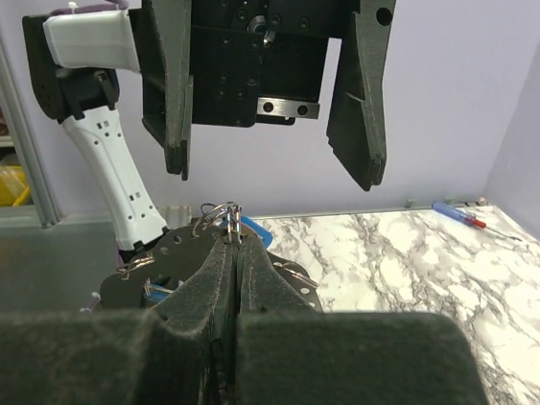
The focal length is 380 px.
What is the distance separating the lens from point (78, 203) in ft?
2.664

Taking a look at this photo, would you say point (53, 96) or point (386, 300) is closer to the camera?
point (53, 96)

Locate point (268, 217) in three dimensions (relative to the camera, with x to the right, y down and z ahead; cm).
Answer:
(-0.5, 3.3, 85.0)

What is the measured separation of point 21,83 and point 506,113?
1012 mm

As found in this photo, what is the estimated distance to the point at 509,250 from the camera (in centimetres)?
77.7

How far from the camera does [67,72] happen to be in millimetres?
440

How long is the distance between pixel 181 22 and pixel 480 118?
882 millimetres

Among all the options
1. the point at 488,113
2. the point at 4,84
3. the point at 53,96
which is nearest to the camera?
the point at 53,96

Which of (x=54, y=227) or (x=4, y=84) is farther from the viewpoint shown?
(x=54, y=227)

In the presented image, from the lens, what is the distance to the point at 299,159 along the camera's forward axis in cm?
84.3

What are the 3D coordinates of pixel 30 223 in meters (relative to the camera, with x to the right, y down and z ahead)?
(-0.521, 0.045, 0.795)

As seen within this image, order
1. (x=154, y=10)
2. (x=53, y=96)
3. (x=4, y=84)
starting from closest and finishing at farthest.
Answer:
(x=154, y=10), (x=53, y=96), (x=4, y=84)

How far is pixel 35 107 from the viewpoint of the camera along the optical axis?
0.687 metres

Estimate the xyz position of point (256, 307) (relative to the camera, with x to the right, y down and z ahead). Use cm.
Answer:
(-0.3, 2.2, 7.9)

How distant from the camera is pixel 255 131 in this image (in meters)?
0.789

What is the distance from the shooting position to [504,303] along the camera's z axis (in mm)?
654

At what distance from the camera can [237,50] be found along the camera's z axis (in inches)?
7.40

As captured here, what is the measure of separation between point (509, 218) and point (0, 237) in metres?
1.120

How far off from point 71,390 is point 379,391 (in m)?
0.024

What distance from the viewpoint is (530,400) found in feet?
1.675

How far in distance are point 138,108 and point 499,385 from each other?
74.8 centimetres

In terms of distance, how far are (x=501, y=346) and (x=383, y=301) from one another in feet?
0.592

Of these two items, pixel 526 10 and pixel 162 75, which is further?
pixel 526 10
